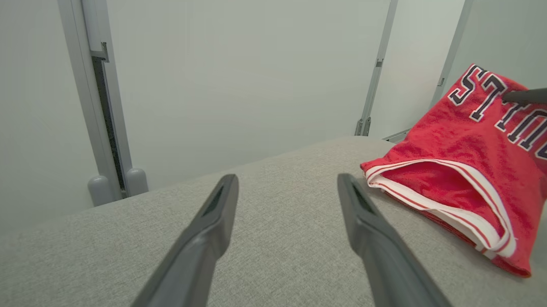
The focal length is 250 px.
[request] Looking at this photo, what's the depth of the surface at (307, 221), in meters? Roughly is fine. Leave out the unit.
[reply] 0.25
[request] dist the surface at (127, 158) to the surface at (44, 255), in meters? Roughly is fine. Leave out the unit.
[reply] 0.39
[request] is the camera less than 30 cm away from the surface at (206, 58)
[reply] no
